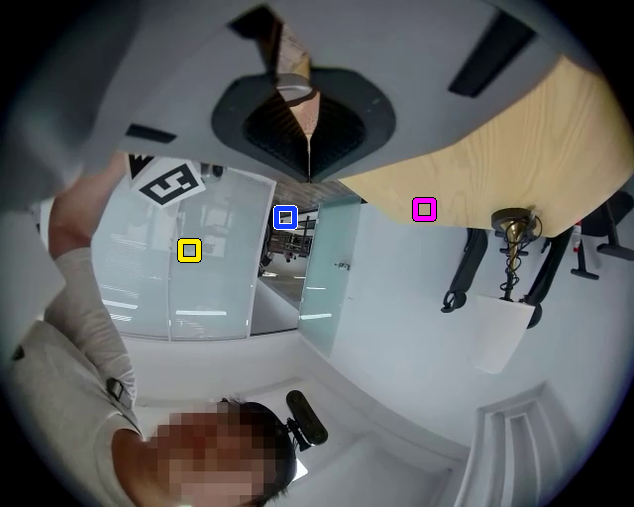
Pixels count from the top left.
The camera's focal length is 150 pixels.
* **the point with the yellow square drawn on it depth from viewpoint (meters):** 1.43
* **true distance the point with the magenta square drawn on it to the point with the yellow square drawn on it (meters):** 2.07
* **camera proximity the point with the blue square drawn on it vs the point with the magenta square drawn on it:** point with the magenta square drawn on it
